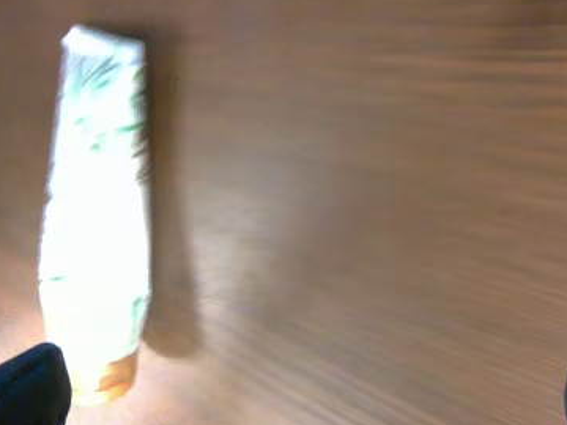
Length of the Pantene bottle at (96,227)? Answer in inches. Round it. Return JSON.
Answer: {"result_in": 9}
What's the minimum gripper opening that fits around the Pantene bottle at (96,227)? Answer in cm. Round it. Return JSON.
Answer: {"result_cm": 5}
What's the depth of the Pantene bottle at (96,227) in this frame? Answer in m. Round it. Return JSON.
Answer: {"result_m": 0.28}
